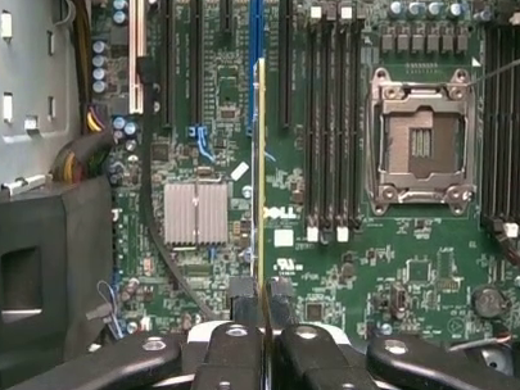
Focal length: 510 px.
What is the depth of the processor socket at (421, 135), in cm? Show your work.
Physical size ~ 8.3 cm
Edge pixels: (421, 84), (421, 203)
Size in the image = 203 - 84 = 119 px
Depth = focal length * physical size / size in the image = 510 * 8.3 / 119 = 35.6 cm
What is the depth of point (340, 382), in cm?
8.6
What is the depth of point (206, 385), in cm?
8.5
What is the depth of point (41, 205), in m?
0.234
